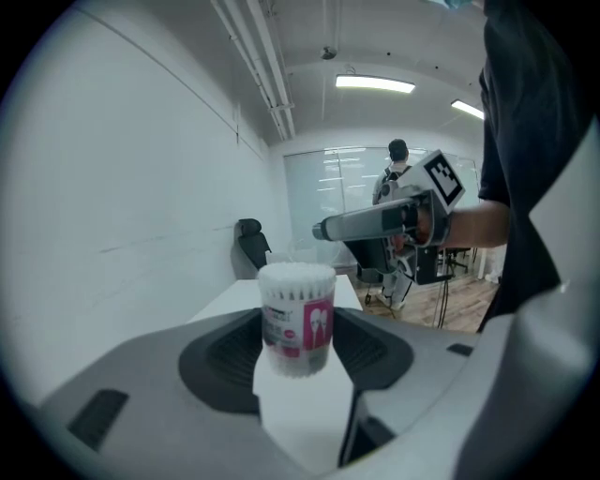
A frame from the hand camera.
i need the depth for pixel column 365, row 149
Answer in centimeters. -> Roughly 246.2cm
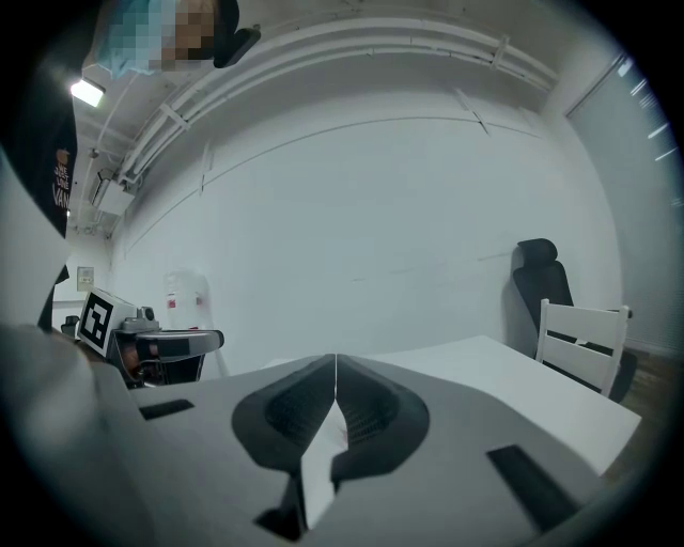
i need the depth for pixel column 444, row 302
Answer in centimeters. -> Roughly 77.8cm
